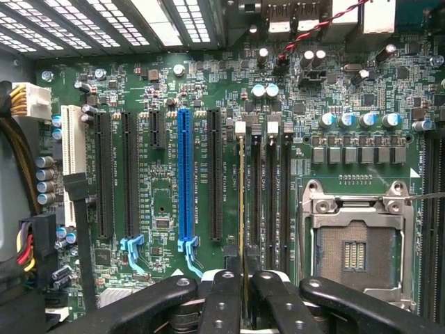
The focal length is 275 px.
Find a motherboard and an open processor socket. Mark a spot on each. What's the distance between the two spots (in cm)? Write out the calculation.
Motherboard: at (278, 125), depth ≈ 18.2 cm
Open processor socket: at (354, 243), depth ≈ 18.5 cm
Gap in the image plane ≈ 9.6 cm
Depth gap = 18.5 - 18.2 = 0.3 cm
Straight-line distance = √(gap in the image plane² + depth gap²) = √(9.6² + 0.3²) = 9.6 cm
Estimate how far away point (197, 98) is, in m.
0.19
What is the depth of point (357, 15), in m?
0.15
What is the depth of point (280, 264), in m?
0.19
